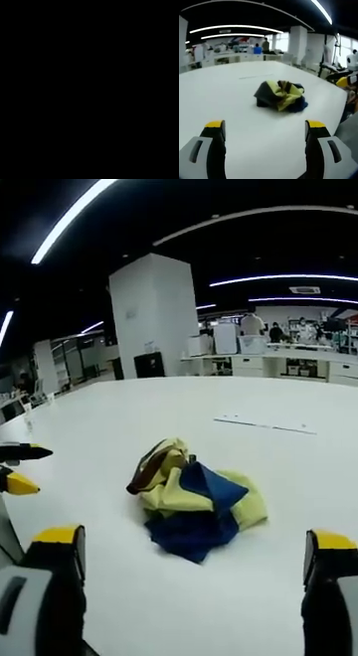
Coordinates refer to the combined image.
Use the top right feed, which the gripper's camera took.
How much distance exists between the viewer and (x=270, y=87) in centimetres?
28.7

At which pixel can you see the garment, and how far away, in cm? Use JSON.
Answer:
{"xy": [281, 95], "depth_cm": 26.9}

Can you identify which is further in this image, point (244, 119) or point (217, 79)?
point (217, 79)

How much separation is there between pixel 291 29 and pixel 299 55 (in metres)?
1.774

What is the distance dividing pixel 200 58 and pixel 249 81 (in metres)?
2.153

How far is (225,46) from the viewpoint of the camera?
4.604 metres

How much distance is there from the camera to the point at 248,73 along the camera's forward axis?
639 mm

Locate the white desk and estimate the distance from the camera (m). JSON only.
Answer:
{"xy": [196, 96], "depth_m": 0.284}

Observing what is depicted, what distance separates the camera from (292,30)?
144.29 inches

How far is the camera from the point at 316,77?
70.1 cm

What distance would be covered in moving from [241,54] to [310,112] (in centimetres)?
264.9

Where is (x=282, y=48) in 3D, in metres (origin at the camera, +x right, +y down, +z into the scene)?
(1.023, -2.855, 5.049)

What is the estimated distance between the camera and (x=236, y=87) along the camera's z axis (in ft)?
1.348

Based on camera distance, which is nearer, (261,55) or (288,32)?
(261,55)

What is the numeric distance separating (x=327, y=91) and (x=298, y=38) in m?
4.365

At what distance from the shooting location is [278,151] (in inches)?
5.91

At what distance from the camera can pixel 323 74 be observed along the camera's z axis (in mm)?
1743

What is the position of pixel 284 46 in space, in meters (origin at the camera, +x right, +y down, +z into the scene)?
(1.161, -2.899, 4.886)
